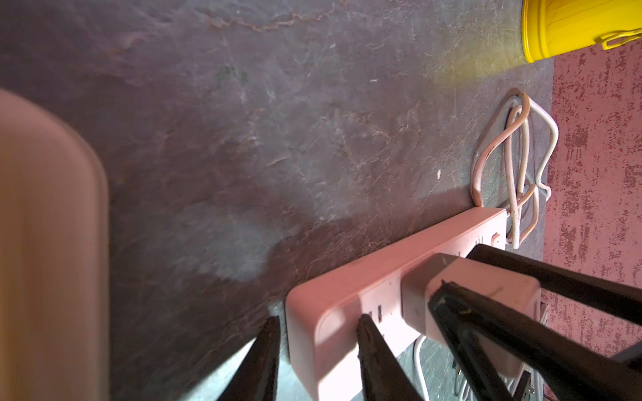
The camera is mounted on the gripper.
[request] Camera view: the matte pink power strip left or right of the gripper? Use a full sentence.
[reply] Relative to the end effector, the matte pink power strip falls on the right.
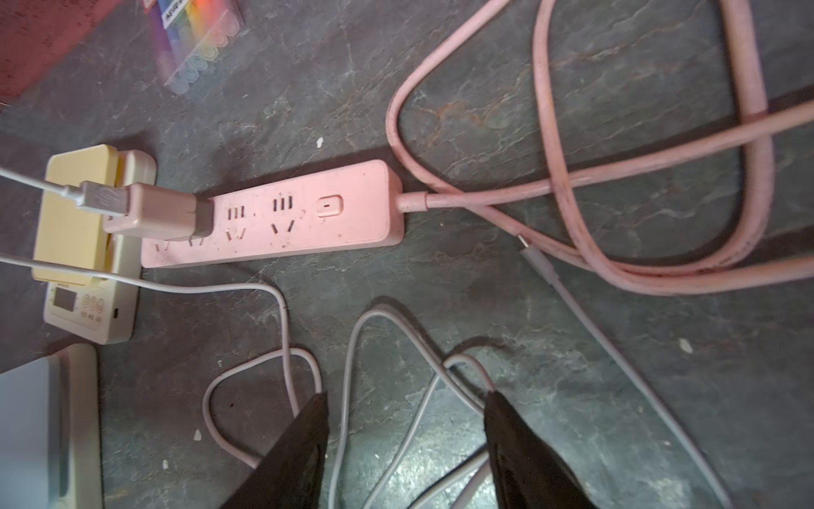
[request] Camera view: the power strip at (326,211) left or right of the gripper? Use a full sentence.
[reply] Relative to the end effector, the power strip at (326,211) falls on the left.
